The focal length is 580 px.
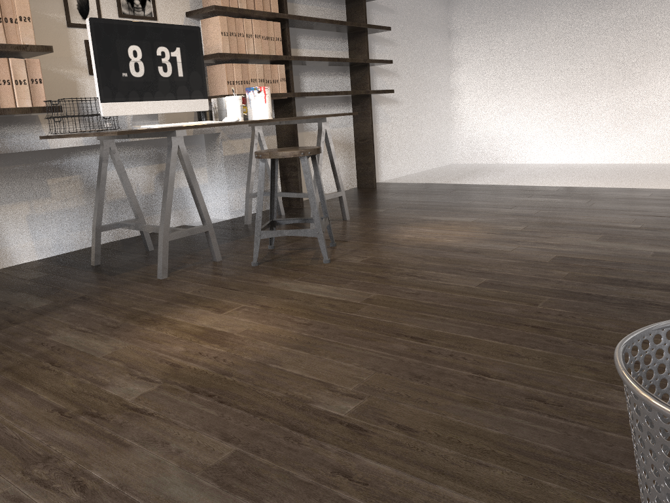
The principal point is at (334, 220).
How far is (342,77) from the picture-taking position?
16.0ft

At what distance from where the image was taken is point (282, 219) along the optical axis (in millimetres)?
2949

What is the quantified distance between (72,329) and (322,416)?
1.13m

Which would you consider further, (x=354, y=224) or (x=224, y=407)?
(x=354, y=224)

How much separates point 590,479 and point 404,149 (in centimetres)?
485

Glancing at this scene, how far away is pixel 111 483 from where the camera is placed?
3.72ft

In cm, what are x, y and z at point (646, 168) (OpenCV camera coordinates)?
(271, -46, 503)

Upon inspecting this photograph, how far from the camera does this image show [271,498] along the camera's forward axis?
1058 mm

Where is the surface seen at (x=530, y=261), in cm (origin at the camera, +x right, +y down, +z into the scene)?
(82, 17, 244)

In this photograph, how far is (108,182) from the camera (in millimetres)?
3449

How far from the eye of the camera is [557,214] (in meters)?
3.35

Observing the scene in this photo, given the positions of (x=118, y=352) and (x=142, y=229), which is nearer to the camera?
(x=118, y=352)

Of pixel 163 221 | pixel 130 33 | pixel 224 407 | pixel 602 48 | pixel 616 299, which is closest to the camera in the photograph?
pixel 224 407

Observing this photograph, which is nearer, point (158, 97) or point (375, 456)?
point (375, 456)

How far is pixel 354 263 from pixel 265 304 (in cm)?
60

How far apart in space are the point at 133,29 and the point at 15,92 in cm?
61

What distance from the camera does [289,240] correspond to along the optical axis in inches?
126

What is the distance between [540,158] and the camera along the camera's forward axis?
5957 millimetres

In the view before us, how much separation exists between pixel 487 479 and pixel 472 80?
5.68 metres

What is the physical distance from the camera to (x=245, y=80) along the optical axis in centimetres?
369

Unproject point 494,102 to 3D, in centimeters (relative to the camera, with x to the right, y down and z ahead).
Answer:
(169, -126, 615)

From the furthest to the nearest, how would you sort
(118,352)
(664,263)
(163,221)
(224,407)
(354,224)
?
(354,224)
(163,221)
(664,263)
(118,352)
(224,407)

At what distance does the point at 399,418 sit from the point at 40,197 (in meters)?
2.60
